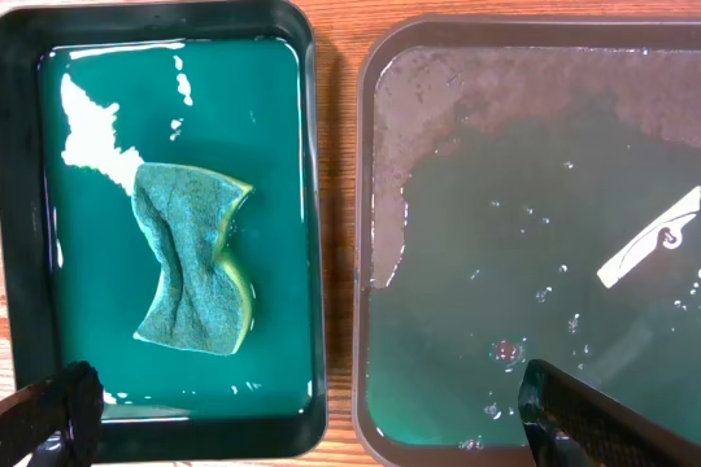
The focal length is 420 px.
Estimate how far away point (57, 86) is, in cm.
26.9
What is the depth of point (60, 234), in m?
0.279
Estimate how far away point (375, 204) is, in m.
0.280
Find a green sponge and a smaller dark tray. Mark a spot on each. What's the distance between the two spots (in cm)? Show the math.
Green sponge: pixel (187, 199), depth ≈ 24.7 cm
Smaller dark tray: pixel (31, 30), depth ≈ 24.4 cm
Offset in the image plane ≈ 13.5 cm
Depth offset = 24.7 - 24.4 = 0.3 cm
Straight-line distance = √(offset in the image plane² + depth offset²) = √(13.5² + 0.3²) = 13.5 cm
